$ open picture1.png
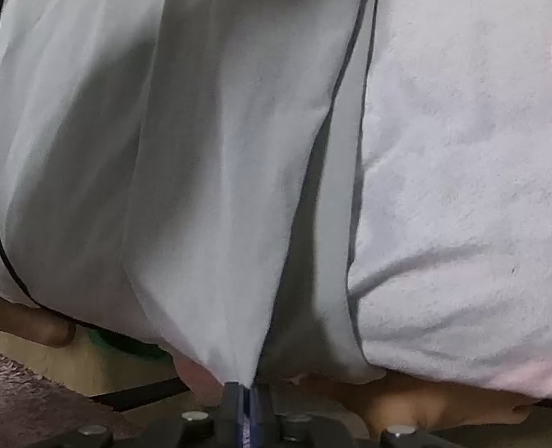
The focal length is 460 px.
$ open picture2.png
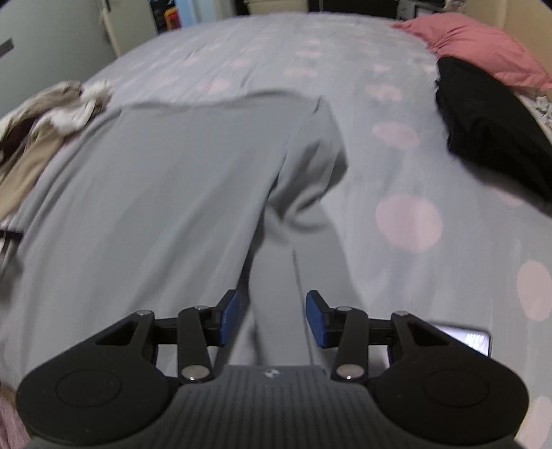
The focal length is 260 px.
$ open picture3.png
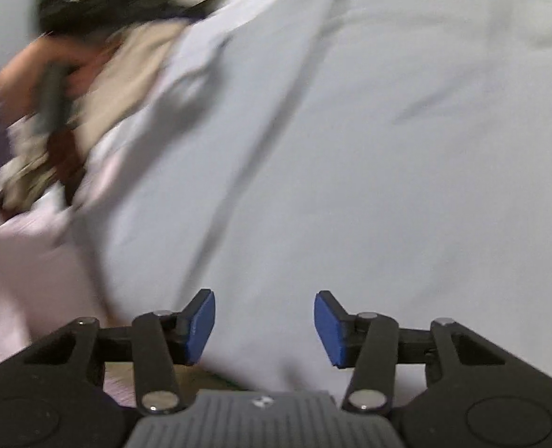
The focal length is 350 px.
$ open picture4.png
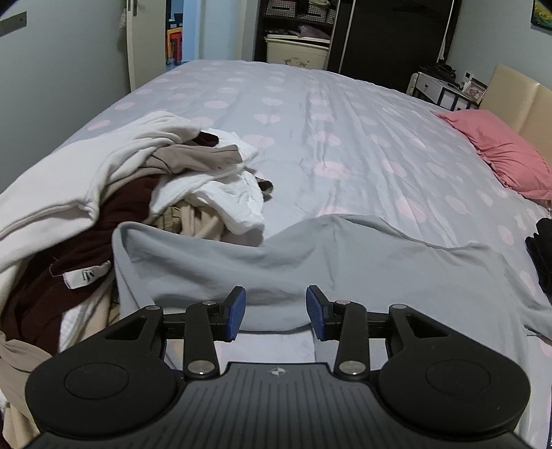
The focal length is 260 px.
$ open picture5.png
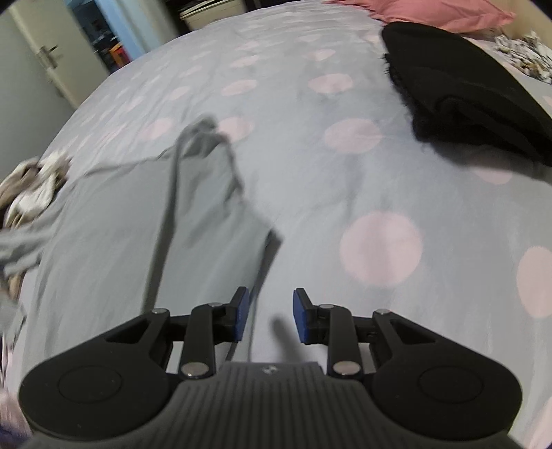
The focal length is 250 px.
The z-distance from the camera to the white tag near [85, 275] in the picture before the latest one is 6.9 inches.
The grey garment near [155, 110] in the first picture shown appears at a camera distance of 9.6 inches.
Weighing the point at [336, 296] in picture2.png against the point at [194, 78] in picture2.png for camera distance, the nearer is the point at [336, 296] in picture2.png.
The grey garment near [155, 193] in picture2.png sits 11.2 inches from the camera.
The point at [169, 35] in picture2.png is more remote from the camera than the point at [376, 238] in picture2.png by 36.5 inches.
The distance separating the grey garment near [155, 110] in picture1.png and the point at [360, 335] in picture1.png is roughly 6.1 inches.
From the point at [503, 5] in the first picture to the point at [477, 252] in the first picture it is 4.3 inches.
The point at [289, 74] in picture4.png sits 41.6 inches from the camera.
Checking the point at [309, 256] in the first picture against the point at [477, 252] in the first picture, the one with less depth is the point at [477, 252] in the first picture.
